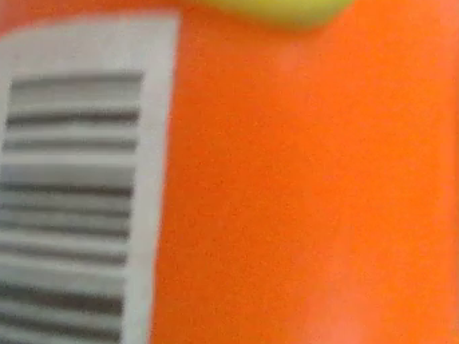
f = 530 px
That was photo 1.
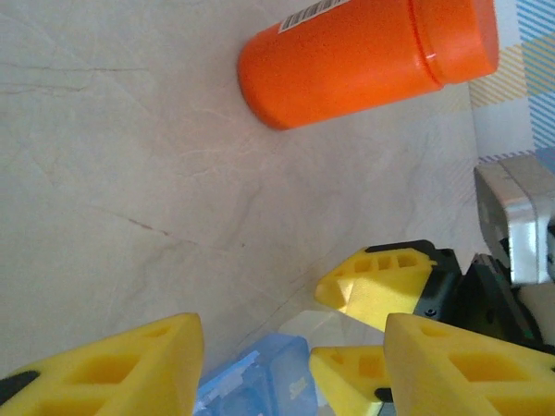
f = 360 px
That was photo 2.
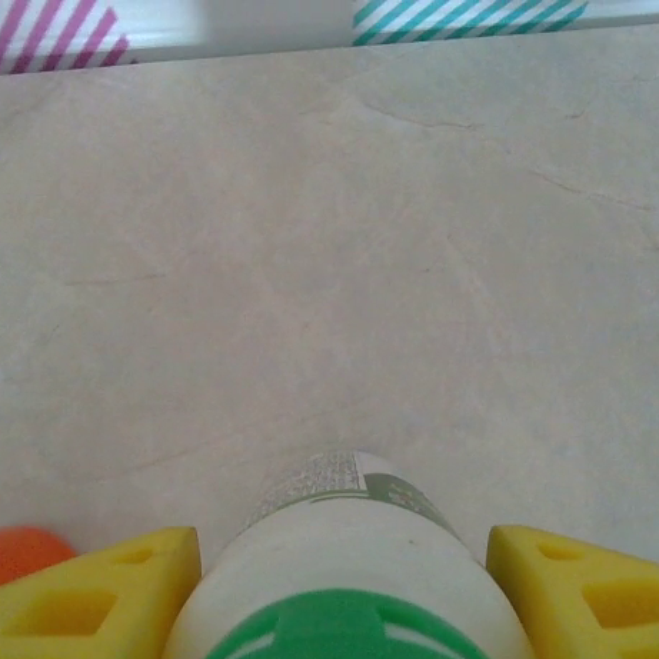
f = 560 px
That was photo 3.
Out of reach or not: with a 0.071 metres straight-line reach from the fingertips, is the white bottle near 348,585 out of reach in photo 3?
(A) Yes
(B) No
(B) No

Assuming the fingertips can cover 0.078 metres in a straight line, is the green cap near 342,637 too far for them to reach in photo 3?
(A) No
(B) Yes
(A) No

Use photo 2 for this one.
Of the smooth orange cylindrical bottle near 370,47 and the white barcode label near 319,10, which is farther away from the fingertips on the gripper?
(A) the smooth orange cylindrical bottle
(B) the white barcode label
(B) the white barcode label

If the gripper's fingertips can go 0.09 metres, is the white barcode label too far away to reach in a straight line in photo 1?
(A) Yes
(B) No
(B) No

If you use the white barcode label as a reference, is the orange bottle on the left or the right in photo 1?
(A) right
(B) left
(A) right

